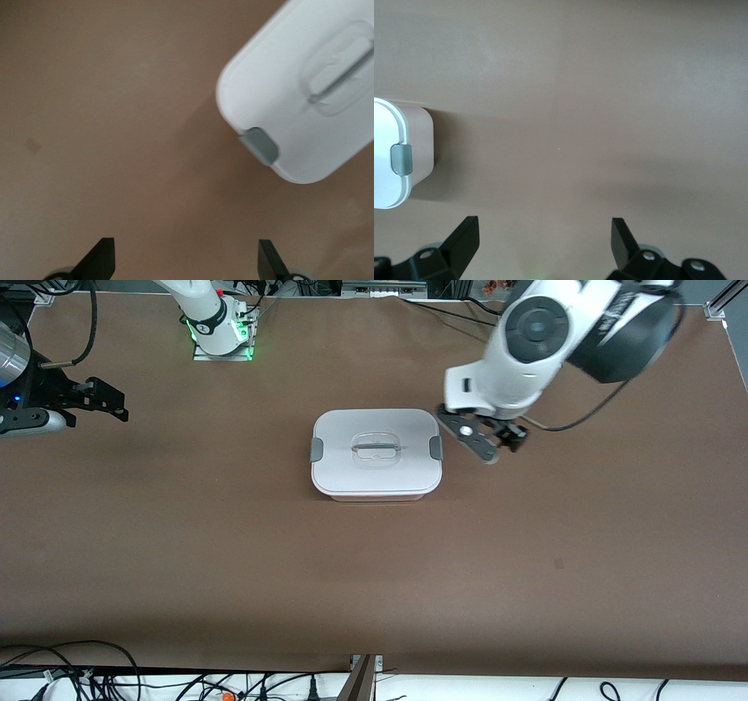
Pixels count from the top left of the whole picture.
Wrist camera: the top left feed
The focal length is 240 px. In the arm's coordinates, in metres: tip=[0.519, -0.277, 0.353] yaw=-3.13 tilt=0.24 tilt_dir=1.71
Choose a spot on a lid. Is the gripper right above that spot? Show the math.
Lid: pixel (295, 120)
Spot straight below the gripper: (191, 127)
Error right in the picture ~ 0.156 m
Error up in the picture ~ 0.040 m
Picture right, in the arm's axes = (cos(yaw), sin(yaw)) = (cos(-3.13), sin(-3.13)) = (-1.000, -0.012)
Picture up, in the arm's axes = (-sin(yaw), cos(yaw)) = (0.012, -1.000)
Move = error right * picture right + error up * picture up = 0.156 * (-1.000, -0.012) + 0.040 * (0.012, -1.000) = (-0.156, -0.042) m
Target = tip + move = (0.519, -0.277) + (-0.156, -0.042) = (0.363, -0.319) m
Distance to move = sqrt((-0.156)**2 + (-0.042)**2) = 0.162 m
Lined up (within 0.02 m)? 0.162 >= 0.02, so no
